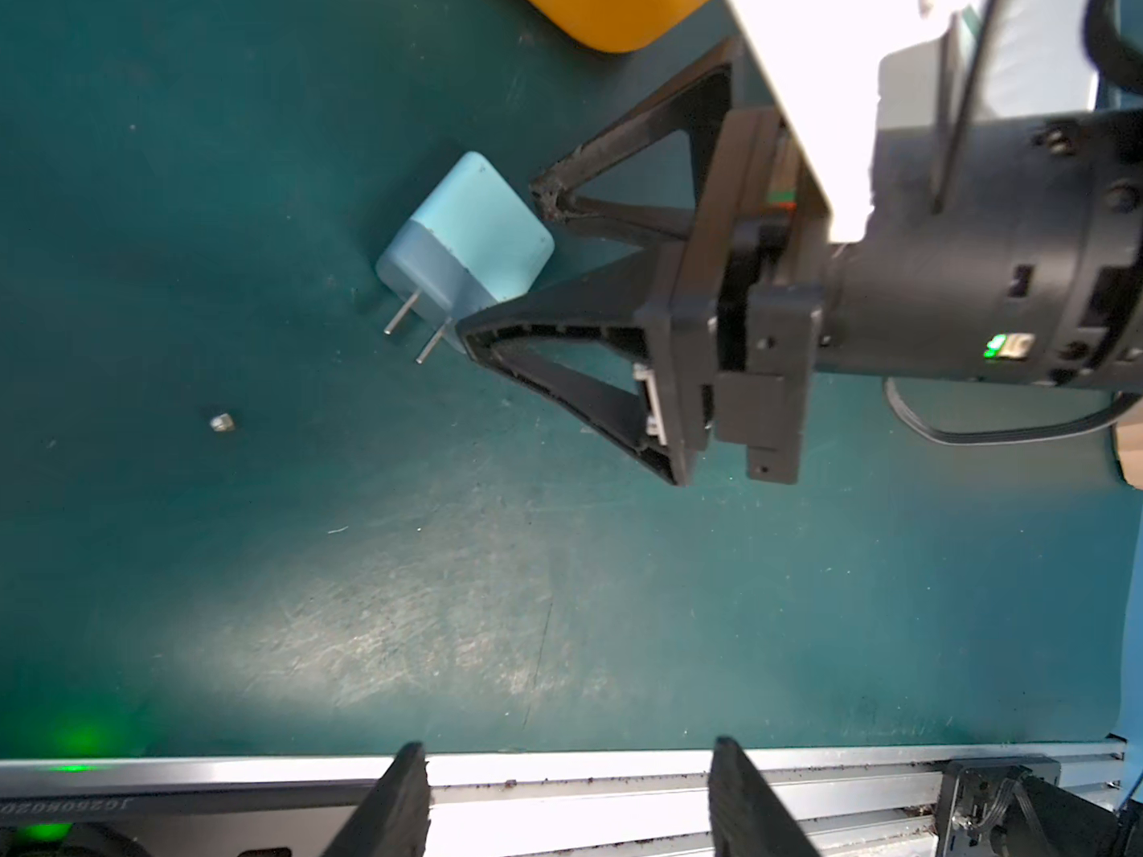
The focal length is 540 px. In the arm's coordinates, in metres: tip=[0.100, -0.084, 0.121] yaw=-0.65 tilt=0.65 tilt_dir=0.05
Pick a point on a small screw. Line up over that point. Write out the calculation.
Small screw: pixel (220, 422)
Where the gripper would land: (411, 566)
Offset right in the picture ≈ -0.055 m
Offset up in the picture ≈ 0.050 m
Picture right, in the arm's axes = (cos(yaw), sin(yaw)) = (cos(-0.65), sin(-0.65)) = (0.796, -0.605)
Picture up, in the arm's axes = (-sin(yaw), cos(yaw)) = (0.605, 0.796)
Move = offset right × picture right + offset up × picture up = -0.055 × (0.796, -0.605) + 0.050 × (0.605, 0.796) = (-0.014, 0.073) m
New position = tip + move = (0.100, -0.084) + (-0.014, 0.073) = (0.086, -0.011) m
Distance to move = √((-0.014)² + 0.073²) = 0.074 m
Lined up already (within 0.02 m)? 0.074 ≥ 0.02, so no
